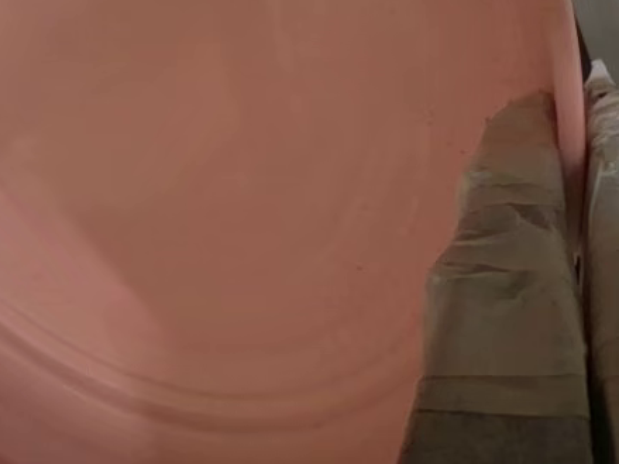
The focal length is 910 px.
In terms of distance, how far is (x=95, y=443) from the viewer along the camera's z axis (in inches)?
8.62

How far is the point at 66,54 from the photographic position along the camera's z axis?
8.62 inches

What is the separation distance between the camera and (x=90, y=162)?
22.5 centimetres

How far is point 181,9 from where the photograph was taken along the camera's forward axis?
0.674ft

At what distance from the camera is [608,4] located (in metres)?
0.408

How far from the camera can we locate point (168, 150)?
220 mm

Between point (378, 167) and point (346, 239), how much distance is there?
2.0 centimetres

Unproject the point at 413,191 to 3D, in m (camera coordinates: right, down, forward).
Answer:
(0.021, -0.008, 0.181)

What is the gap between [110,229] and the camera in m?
0.228

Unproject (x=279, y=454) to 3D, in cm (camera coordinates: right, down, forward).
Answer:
(-0.5, 4.7, 20.4)

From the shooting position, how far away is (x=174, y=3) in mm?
205

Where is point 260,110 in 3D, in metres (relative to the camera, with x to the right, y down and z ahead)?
(-0.010, -0.027, 0.206)

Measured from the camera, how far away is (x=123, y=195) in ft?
0.739
